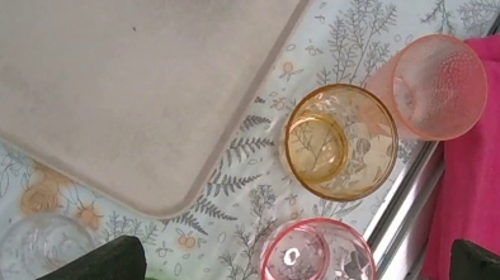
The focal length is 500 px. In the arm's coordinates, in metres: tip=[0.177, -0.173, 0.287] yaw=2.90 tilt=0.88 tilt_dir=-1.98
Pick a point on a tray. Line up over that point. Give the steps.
Tray: at (97, 20)
Going straight down, the gripper lands at: (232, 204)
Error right in the image ≈ -0.109 m
Error up in the image ≈ 0.149 m
Image right, in the arm's axes = (cos(yaw), sin(yaw)) = (cos(2.90), sin(2.90)) = (-0.971, 0.239)
Image up, in the arm's axes = (-sin(yaw), cos(yaw)) = (-0.239, -0.971)
Move = error right * image right + error up * image up = -0.109 * (-0.971, 0.239) + 0.149 * (-0.239, -0.971) = (0.070, -0.171) m
Target = tip + move = (0.177, -0.173) + (0.070, -0.171) = (0.247, -0.344) m
Distance to move = sqrt(0.070^2 + (-0.171)^2) = 0.185 m
Lined up before moving (within 0.02 m)? 0.185 >= 0.02, so no
